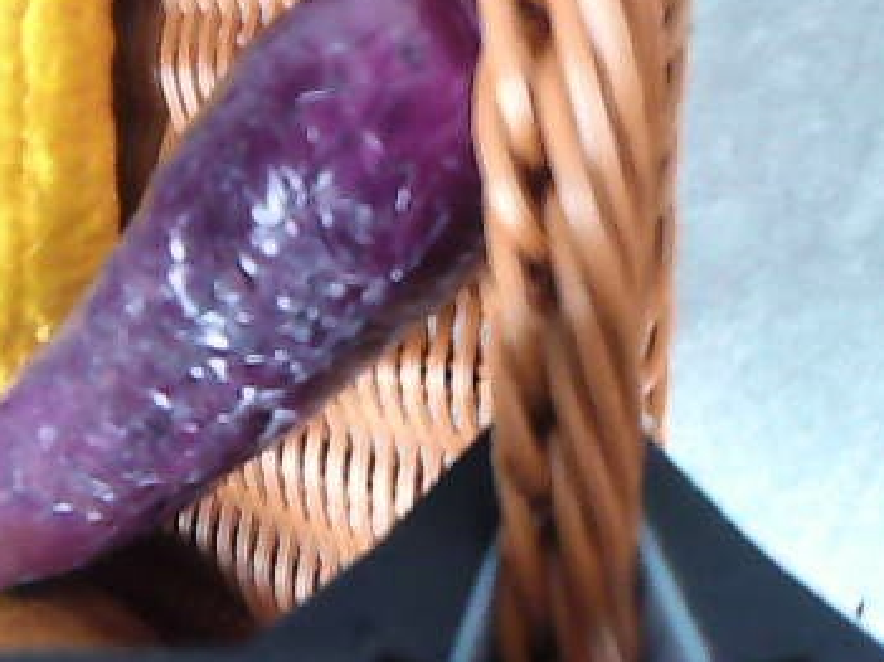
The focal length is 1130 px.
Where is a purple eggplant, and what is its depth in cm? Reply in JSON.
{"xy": [308, 225], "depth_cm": 12.2}
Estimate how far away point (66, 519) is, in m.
0.174
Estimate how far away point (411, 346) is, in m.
0.192
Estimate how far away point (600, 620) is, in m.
0.101
